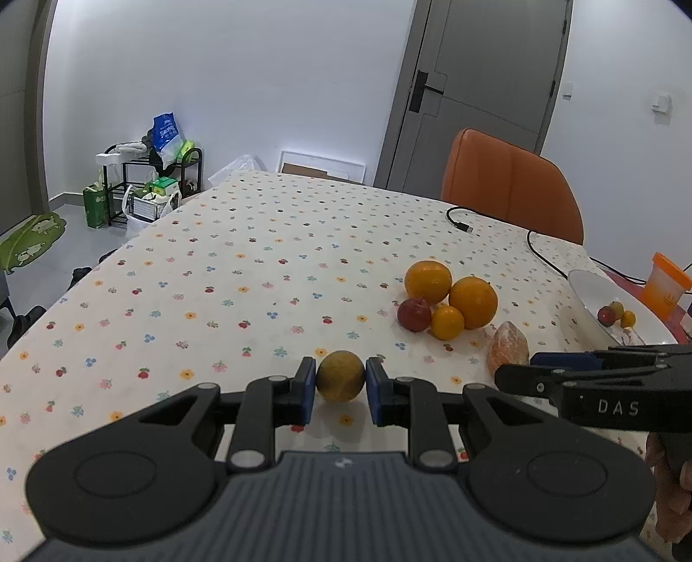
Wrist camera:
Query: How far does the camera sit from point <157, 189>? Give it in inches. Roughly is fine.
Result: Approx. 55 inches
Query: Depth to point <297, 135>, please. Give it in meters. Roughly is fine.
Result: Approx. 1.59 meters
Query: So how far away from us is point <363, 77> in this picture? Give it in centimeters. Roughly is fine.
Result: Approx. 140 centimeters
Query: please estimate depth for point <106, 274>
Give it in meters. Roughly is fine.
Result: Approx. 0.21 meters
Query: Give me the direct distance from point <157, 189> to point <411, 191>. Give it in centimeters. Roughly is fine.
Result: Approx. 136 centimeters
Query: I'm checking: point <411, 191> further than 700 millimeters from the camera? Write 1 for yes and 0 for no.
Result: 1
